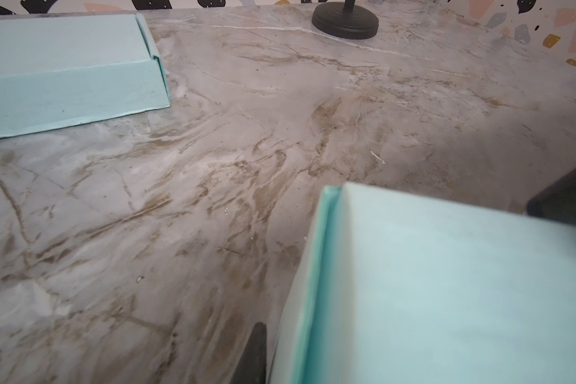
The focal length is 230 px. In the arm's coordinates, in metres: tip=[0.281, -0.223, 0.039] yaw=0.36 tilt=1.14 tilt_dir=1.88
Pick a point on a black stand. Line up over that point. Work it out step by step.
Black stand: pixel (344, 20)
Where the gripper would land: (272, 352)
Error right in the image ≈ 0.109 m
Error up in the image ≈ 0.428 m
Image right, in the arm's axes = (cos(yaw), sin(yaw)) = (cos(0.36), sin(0.36)) = (0.936, 0.352)
Image up, in the arm's axes = (-sin(yaw), cos(yaw)) = (-0.352, 0.936)
Move = error right * image right + error up * image up = 0.109 * (0.936, 0.352) + 0.428 * (-0.352, 0.936) = (-0.049, 0.439) m
Target = tip + move = (0.281, -0.223) + (-0.049, 0.439) = (0.232, 0.216) m
Length of the move = sqrt((-0.049)^2 + 0.439^2) = 0.442 m
Already lined up (within 0.02 m)? 0.442 >= 0.02, so no
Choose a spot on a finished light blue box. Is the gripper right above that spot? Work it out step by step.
Finished light blue box: pixel (51, 73)
Where the gripper would land: (272, 352)
Error right in the image ≈ -0.171 m
Error up in the image ≈ 0.164 m
Image right, in the arm's axes = (cos(yaw), sin(yaw)) = (cos(0.36), sin(0.36)) = (0.936, 0.352)
Image up, in the arm's axes = (-sin(yaw), cos(yaw)) = (-0.352, 0.936)
Move = error right * image right + error up * image up = -0.171 * (0.936, 0.352) + 0.164 * (-0.352, 0.936) = (-0.218, 0.093) m
Target = tip + move = (0.281, -0.223) + (-0.218, 0.093) = (0.063, -0.130) m
Length of the move = sqrt((-0.218)^2 + 0.093^2) = 0.237 m
Lined up (within 0.02 m)? 0.237 >= 0.02, so no
